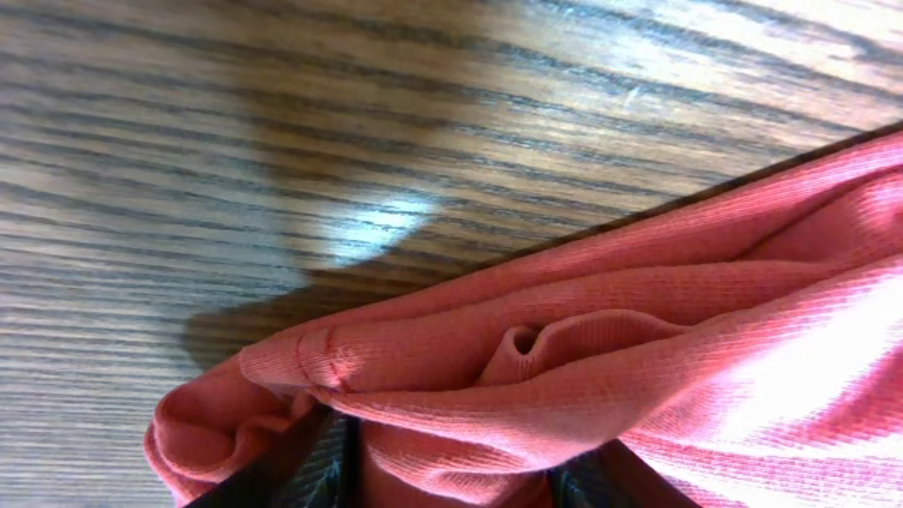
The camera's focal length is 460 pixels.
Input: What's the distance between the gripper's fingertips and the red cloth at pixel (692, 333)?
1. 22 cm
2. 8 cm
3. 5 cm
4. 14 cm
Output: 3
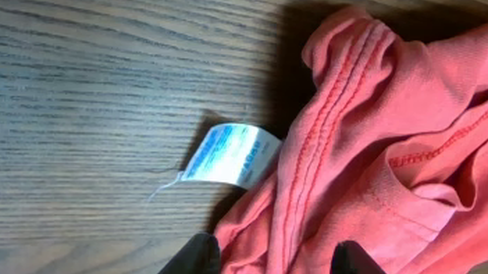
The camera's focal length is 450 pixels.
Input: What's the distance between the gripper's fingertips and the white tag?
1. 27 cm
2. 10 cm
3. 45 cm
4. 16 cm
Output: 2
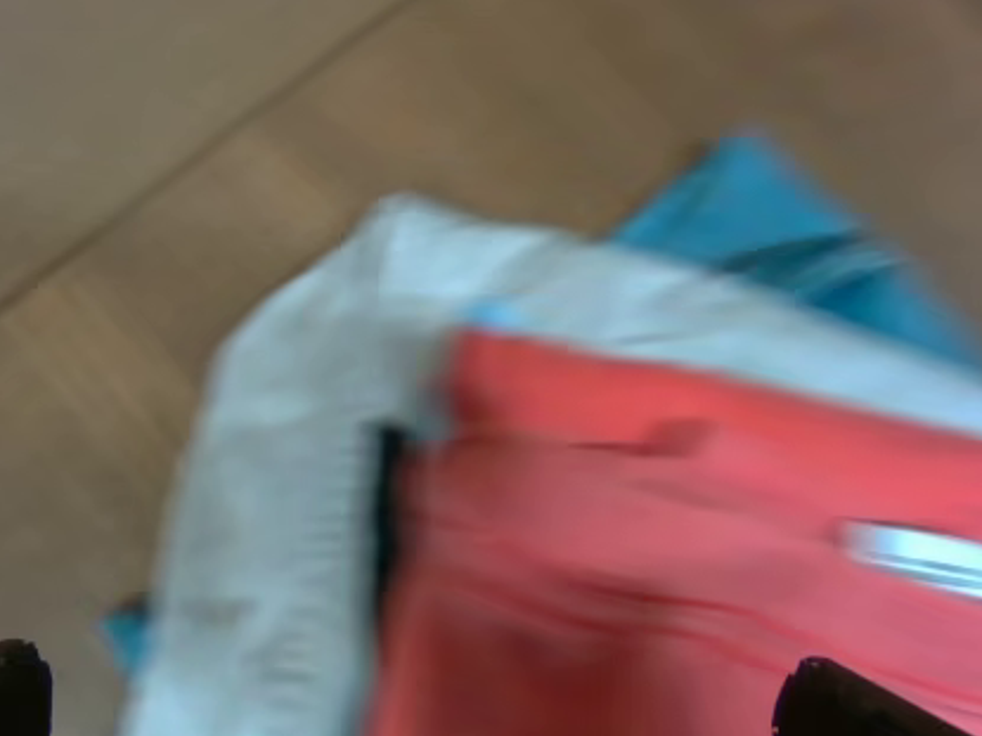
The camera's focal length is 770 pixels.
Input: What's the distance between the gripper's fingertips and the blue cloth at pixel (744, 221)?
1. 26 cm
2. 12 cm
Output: 1
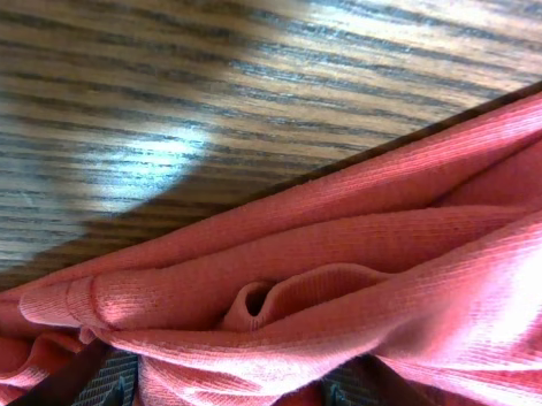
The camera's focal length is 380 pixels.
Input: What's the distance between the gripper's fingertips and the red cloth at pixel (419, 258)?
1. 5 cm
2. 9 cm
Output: 1
